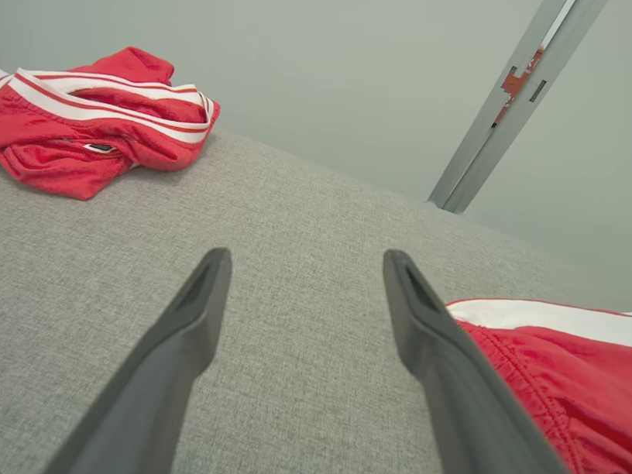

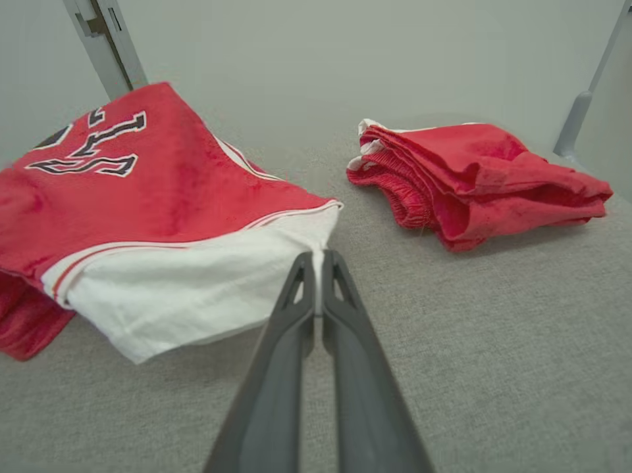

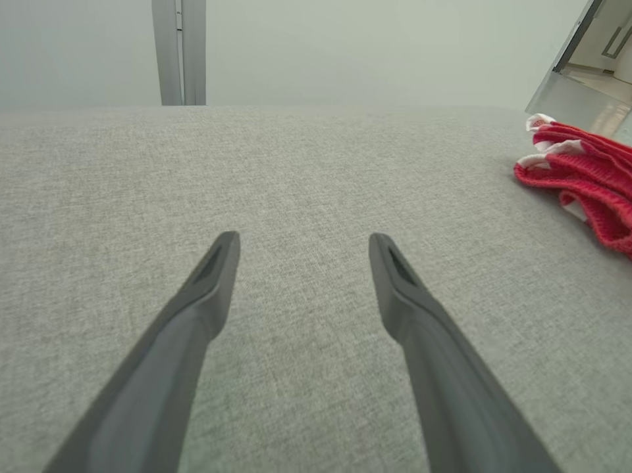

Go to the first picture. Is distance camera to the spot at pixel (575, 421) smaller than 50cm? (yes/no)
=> yes
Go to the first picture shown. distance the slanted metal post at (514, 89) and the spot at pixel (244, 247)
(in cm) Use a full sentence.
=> A string stretched from the slanted metal post at (514, 89) to the spot at pixel (244, 247) would measure 56.8cm.
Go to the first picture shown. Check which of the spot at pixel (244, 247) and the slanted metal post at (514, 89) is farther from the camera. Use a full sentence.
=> From the camera's viewpoint, the farther of the spot at pixel (244, 247) and the slanted metal post at (514, 89) is the slanted metal post at (514, 89).
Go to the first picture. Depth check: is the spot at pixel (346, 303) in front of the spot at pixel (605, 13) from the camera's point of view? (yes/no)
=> yes
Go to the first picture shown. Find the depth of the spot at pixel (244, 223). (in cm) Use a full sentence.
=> Looking through the camera, the spot at pixel (244, 223) is about 27.6cm away.
